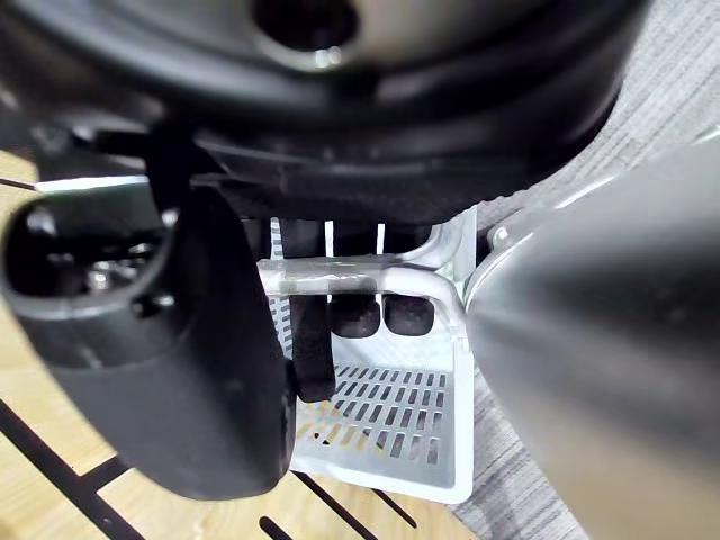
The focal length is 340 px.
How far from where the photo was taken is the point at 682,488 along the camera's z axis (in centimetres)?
7.8

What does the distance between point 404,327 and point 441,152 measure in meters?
0.083

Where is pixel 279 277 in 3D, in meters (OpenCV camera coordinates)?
(-0.025, 0.001, 0.098)

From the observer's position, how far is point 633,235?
81 mm

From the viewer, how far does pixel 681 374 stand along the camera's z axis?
0.212 feet

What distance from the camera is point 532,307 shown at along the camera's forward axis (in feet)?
0.294

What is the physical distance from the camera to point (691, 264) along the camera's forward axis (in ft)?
0.228

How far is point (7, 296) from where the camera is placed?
39 mm

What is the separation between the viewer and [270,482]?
3.04 inches

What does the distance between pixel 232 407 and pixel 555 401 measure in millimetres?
98

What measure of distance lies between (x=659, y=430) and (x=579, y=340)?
0.037 m

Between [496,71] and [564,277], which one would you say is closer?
[496,71]

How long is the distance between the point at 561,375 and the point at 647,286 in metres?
0.047

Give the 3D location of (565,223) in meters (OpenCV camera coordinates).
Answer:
(0.057, -0.015, 0.097)

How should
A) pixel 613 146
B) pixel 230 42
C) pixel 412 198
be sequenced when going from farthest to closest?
pixel 613 146 > pixel 412 198 > pixel 230 42

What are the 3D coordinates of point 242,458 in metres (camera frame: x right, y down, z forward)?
(-0.024, 0.035, 0.066)

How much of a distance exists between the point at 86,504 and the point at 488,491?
0.687 m

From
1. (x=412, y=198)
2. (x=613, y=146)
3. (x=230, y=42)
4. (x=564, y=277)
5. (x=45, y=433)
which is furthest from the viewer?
(x=613, y=146)

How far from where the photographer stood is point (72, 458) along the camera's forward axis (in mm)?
227

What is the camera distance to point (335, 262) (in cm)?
9.9

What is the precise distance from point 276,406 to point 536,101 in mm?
71

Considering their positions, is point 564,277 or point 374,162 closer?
point 374,162
